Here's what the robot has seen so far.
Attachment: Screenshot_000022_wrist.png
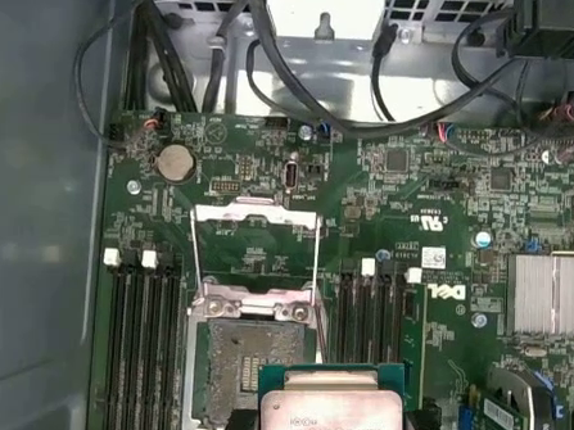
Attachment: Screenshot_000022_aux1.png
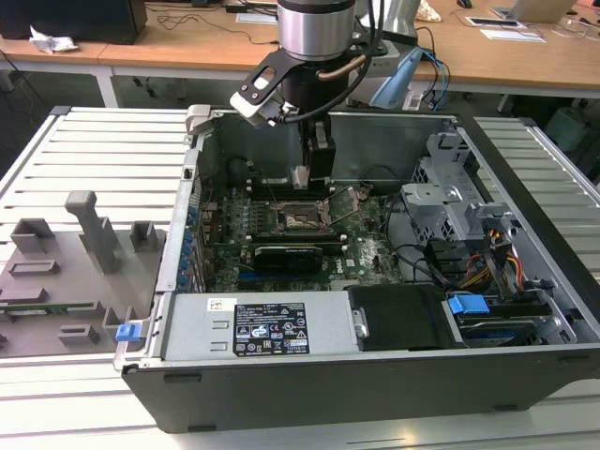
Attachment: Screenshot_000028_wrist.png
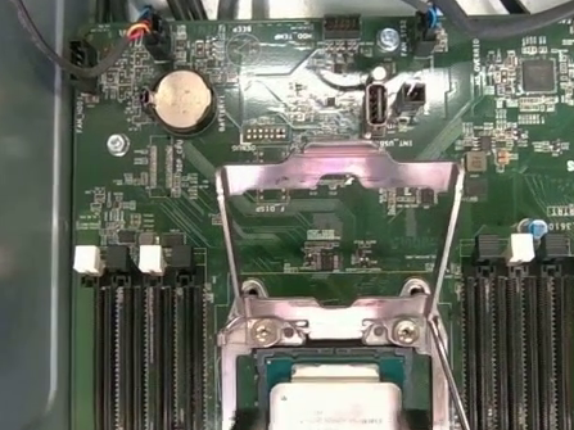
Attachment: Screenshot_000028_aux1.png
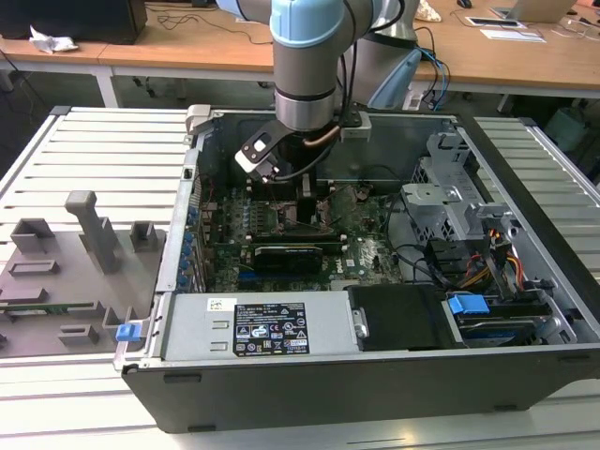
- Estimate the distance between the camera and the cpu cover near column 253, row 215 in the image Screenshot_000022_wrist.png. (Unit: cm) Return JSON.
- {"estimate_cm": 27.4}
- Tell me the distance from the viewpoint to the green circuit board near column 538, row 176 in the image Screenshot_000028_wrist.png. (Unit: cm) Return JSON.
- {"estimate_cm": 17.1}
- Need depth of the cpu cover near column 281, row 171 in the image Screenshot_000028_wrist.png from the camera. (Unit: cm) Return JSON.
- {"estimate_cm": 16.9}
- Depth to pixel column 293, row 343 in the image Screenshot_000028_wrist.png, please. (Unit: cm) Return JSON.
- {"estimate_cm": 16.6}
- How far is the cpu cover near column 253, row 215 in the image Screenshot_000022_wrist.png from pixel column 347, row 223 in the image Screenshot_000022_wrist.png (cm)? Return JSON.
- {"estimate_cm": 5.2}
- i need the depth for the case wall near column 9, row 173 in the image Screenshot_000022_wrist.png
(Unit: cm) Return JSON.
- {"estimate_cm": 20.1}
